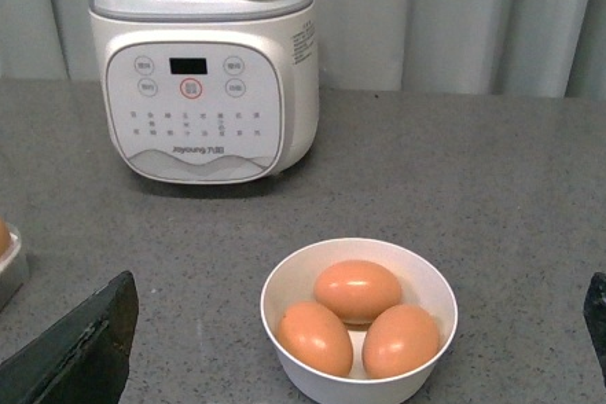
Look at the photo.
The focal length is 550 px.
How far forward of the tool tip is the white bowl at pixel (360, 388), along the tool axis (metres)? 0.118 metres
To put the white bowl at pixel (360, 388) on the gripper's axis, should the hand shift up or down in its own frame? down
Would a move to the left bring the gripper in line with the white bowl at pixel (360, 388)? no
